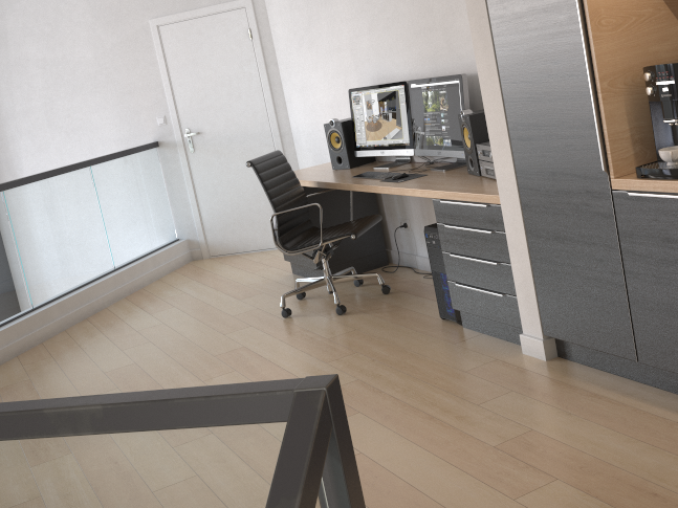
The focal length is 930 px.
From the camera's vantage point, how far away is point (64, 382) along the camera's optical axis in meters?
5.41

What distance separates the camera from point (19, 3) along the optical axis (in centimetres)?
835

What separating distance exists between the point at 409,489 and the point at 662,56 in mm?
1868

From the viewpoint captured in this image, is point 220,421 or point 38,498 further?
point 38,498

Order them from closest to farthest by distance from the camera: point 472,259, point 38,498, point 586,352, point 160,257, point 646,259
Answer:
point 38,498 < point 646,259 < point 586,352 < point 472,259 < point 160,257

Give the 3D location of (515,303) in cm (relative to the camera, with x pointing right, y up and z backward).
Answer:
(81, -23, -427)

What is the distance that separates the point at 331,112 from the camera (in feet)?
22.9

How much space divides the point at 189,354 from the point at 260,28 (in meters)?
3.29

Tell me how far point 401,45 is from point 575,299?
8.24 feet

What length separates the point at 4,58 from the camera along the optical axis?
8541 mm

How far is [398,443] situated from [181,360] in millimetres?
2066

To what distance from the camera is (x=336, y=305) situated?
18.4 feet

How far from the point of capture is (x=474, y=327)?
4759 mm

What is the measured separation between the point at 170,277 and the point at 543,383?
181 inches

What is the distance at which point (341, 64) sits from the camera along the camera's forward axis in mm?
6608

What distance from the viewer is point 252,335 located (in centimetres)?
556

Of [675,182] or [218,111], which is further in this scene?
[218,111]

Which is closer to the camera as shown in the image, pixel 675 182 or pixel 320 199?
pixel 675 182

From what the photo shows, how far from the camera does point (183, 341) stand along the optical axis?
574cm

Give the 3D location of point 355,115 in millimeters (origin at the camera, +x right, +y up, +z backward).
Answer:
(113, 931, -6219)

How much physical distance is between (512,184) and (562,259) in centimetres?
41

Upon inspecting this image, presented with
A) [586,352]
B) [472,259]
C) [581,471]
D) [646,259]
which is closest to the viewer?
[581,471]

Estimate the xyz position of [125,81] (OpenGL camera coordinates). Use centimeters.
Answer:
(-187, 152, -819)
